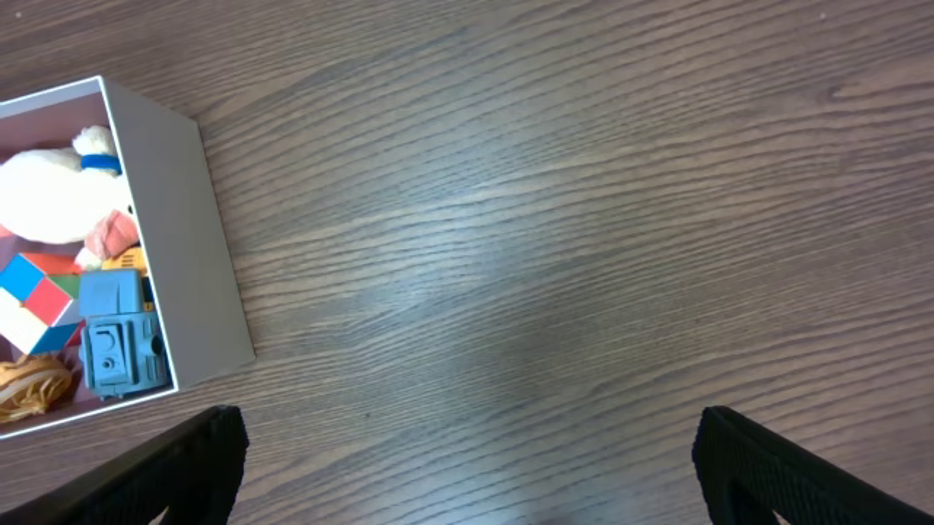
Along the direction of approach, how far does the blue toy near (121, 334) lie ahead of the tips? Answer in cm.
17.4 centimeters

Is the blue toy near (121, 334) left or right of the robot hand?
left

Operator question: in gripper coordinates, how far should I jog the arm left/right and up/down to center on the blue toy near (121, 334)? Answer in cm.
left 21.4 centimeters, then down 9.3 centimeters

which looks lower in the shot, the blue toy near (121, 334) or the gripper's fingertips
the gripper's fingertips

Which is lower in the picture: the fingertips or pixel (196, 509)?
pixel (196, 509)

